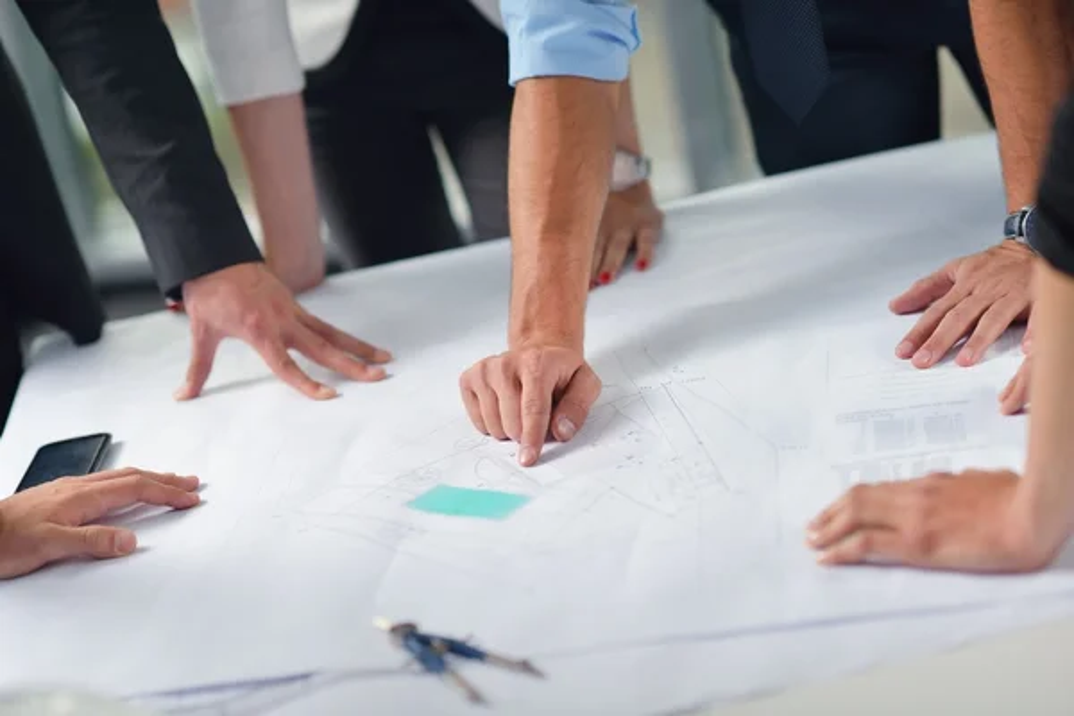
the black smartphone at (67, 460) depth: 152.5 centimetres
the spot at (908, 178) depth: 183.7 centimetres
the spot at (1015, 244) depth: 151.8 centimetres
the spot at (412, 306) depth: 178.0 centimetres
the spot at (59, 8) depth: 172.7 centimetres
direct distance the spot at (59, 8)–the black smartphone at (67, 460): 44.7 centimetres
